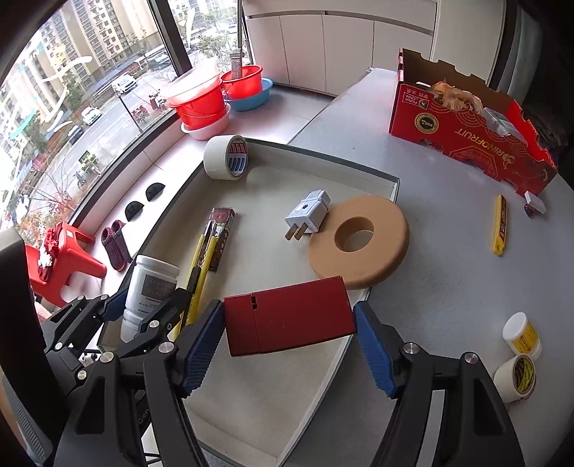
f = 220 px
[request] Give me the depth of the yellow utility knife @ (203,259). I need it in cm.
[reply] Depth: 18.9 cm.
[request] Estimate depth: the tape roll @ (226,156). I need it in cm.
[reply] Maybe 20.5 cm.
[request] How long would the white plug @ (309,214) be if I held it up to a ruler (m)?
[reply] Roughly 0.054 m at its longest.
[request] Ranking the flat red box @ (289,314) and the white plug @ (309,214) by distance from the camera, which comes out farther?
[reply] The white plug is the farther one.
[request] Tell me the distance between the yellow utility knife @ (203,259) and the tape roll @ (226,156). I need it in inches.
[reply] Roughly 4.1 in in a straight line.
